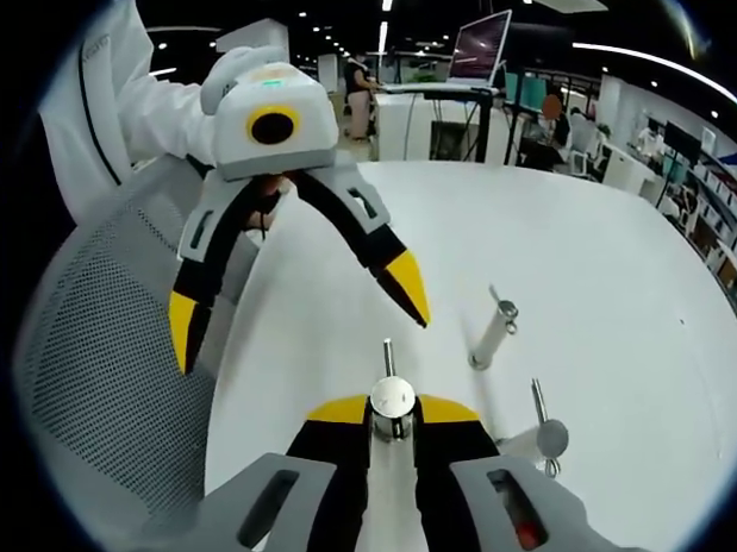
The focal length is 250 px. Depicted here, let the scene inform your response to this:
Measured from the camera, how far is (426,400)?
0.332 ft

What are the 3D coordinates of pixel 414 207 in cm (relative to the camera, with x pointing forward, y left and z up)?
(33.4, -6.3, 9.5)

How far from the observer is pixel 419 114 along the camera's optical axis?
156.9 cm

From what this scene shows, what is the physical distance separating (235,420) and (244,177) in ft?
0.55

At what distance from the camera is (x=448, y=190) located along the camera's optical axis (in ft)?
1.22

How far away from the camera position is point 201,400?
6.71 inches

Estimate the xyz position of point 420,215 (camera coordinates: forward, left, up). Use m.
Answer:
(0.316, -0.068, 0.079)

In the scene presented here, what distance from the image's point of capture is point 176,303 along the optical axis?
0.381 ft

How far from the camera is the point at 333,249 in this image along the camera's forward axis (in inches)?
10.88

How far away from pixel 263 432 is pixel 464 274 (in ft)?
0.73

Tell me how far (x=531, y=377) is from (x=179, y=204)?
1.181ft

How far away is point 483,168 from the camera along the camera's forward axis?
0.46 metres

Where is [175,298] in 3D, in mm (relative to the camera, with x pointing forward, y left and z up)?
(117, 114, -12)

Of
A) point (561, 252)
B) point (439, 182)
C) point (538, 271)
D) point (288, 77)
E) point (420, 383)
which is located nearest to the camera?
point (288, 77)

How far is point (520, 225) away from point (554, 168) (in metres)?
2.18

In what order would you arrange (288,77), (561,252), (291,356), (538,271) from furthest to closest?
1. (561,252)
2. (538,271)
3. (291,356)
4. (288,77)

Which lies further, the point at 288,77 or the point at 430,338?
the point at 430,338

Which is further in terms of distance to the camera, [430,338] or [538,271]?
[538,271]

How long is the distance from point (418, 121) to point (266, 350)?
1.93m

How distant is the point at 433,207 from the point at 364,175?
6.38 inches

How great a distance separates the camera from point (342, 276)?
0.797 ft

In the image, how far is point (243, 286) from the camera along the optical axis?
0.26 metres
